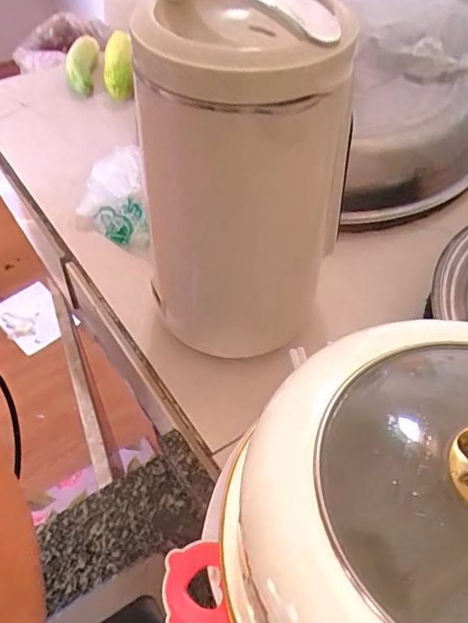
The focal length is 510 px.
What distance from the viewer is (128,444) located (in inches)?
50.98

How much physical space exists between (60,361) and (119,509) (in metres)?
1.11

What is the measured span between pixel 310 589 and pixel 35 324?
4.791 feet

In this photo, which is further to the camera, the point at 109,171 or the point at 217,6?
the point at 109,171

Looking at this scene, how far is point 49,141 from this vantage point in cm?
74.7

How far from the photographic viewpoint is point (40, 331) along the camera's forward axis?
151.0cm

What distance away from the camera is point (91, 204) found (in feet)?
2.10

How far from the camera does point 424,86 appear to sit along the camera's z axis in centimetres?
64.3

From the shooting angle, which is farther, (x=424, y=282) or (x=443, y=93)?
(x=443, y=93)

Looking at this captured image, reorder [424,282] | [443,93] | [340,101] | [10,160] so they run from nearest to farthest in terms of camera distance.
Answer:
[340,101]
[424,282]
[443,93]
[10,160]

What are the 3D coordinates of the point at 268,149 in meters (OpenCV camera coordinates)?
(0.023, -0.110, 0.353)

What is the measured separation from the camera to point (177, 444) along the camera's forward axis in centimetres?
45.6

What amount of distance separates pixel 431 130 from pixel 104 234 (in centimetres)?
42.2

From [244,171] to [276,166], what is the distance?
0.087ft

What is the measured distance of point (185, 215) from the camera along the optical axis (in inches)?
17.70

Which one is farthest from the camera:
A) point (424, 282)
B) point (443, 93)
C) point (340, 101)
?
point (443, 93)

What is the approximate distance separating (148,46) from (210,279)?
228mm

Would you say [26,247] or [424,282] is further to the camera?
[26,247]

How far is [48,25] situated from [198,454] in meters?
1.83

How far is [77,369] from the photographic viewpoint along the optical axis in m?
0.63

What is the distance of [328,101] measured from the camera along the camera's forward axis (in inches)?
12.19

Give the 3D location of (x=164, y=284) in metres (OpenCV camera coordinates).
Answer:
(-0.069, -0.027, 0.501)

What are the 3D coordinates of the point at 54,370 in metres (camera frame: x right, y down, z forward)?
(-0.529, 0.174, 1.483)
